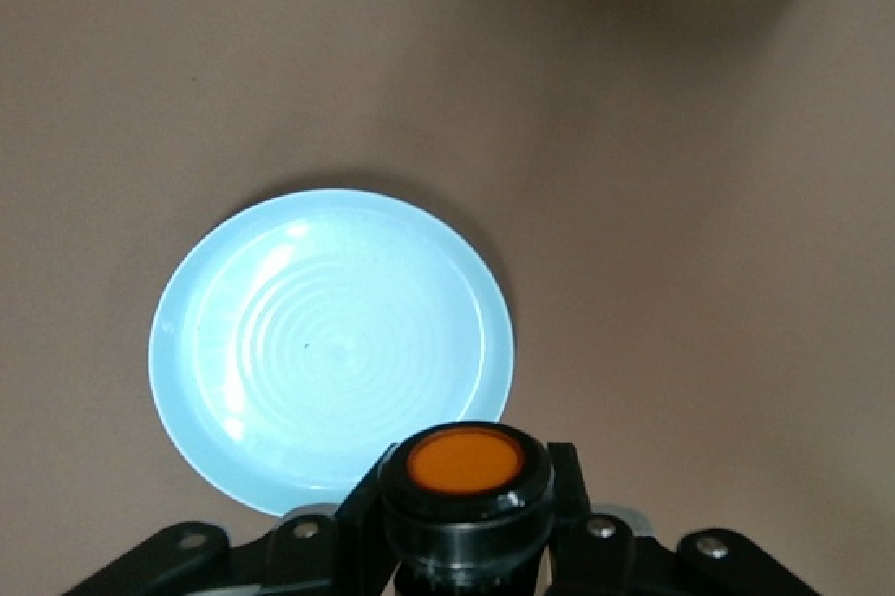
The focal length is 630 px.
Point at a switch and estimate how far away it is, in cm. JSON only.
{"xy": [465, 468], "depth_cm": 12.6}
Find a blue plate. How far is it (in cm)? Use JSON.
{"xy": [285, 353], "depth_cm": 33.6}
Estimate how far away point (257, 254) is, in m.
0.320
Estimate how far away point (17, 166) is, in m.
0.297
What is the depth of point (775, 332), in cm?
40.3
